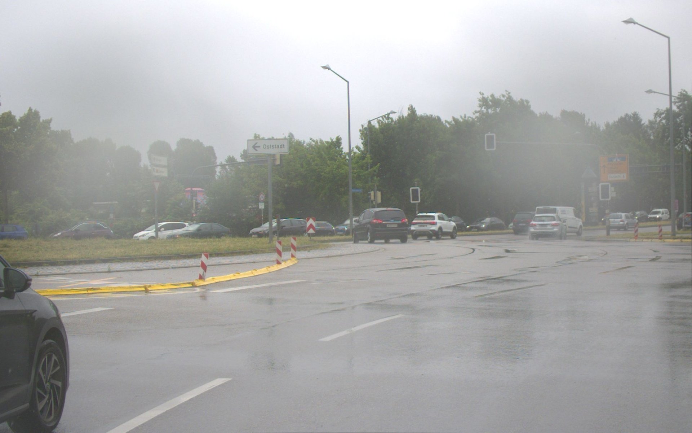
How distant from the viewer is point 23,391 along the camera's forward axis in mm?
7442

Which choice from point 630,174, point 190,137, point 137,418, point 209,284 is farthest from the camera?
point 630,174

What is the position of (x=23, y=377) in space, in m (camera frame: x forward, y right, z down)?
(7.48, -1.94, 1.00)

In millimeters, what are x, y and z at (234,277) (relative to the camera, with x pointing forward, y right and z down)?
(22574, -1991, 1182)

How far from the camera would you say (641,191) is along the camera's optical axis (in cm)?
6940

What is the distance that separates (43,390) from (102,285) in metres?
14.0

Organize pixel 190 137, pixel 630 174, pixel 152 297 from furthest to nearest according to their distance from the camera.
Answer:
pixel 630 174
pixel 190 137
pixel 152 297

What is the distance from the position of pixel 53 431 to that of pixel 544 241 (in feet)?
196

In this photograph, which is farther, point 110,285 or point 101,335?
point 110,285

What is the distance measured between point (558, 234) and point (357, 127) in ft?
105

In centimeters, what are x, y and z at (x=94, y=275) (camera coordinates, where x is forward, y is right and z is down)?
(2434, -492, 124)

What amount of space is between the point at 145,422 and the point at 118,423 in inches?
8.5

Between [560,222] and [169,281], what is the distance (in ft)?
151

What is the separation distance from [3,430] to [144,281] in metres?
15.0

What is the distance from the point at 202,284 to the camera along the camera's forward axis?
69.0 ft

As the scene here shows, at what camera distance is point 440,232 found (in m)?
71.7

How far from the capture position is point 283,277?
23689mm

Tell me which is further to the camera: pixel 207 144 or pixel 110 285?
pixel 207 144

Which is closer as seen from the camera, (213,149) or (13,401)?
(13,401)

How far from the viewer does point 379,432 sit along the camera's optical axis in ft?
27.0

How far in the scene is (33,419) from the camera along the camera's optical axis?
7.55 meters

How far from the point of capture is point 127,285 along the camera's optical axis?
2159 cm

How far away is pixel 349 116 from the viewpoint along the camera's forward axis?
36.9 metres
